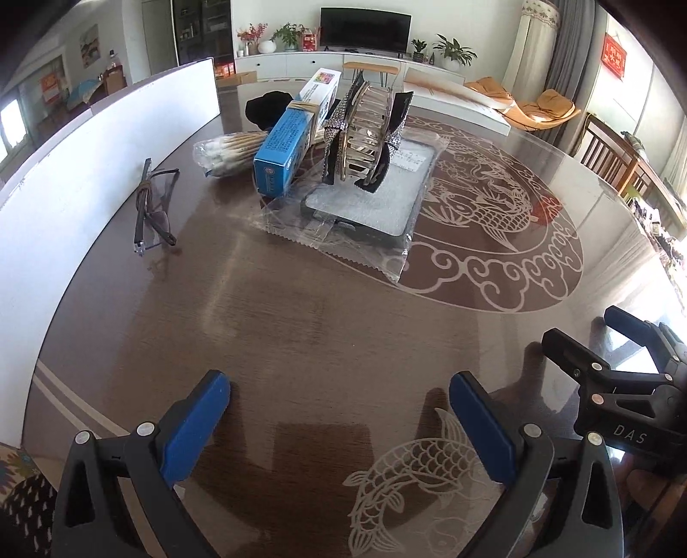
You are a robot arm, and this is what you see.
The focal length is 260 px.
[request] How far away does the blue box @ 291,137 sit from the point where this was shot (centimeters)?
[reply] 15.5 centimetres.
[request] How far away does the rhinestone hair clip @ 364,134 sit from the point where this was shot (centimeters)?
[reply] 16.1 centimetres.
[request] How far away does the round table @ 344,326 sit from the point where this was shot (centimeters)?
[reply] 13.5 centimetres.
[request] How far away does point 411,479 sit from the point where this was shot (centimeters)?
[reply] 9.5 centimetres.
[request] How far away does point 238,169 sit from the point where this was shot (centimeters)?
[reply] 18.9 centimetres.
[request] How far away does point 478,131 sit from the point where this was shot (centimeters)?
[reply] 32.7 centimetres.
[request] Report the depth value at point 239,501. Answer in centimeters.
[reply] 8.6 centimetres.
